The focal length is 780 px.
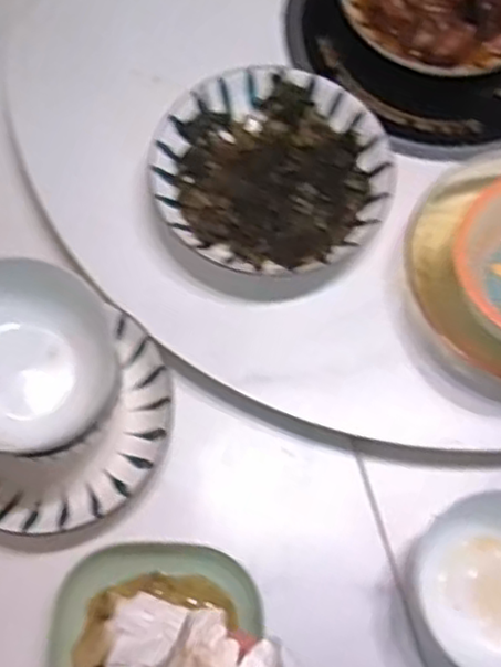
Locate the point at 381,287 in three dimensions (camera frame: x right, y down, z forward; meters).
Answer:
(0.099, -0.034, 0.596)

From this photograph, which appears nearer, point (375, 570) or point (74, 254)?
point (375, 570)

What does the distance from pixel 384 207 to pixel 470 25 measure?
171 millimetres

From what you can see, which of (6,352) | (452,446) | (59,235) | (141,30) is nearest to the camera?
(6,352)

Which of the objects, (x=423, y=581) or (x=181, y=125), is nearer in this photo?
(x=423, y=581)

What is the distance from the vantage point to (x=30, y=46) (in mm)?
703

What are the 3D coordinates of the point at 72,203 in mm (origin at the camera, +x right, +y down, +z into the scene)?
(-145, -106, 639)

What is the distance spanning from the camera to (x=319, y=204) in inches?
23.57

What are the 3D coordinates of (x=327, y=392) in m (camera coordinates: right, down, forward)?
(0.058, 0.044, 0.584)

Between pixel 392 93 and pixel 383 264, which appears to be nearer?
pixel 383 264

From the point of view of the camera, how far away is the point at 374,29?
66.7 cm

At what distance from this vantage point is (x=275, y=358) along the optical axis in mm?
590

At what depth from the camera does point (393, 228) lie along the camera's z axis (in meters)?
0.594

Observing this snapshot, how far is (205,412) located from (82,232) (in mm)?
179

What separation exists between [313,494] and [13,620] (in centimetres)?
23.8

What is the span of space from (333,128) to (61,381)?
296 millimetres

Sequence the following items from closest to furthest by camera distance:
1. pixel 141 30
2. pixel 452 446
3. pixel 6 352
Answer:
pixel 6 352 → pixel 452 446 → pixel 141 30

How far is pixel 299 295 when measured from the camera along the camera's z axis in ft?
1.962

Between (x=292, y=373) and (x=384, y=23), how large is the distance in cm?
30.8

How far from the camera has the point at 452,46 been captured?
639mm

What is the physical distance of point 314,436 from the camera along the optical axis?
1.918 ft

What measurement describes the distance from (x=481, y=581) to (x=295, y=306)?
240 millimetres

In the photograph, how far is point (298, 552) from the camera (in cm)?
56.7
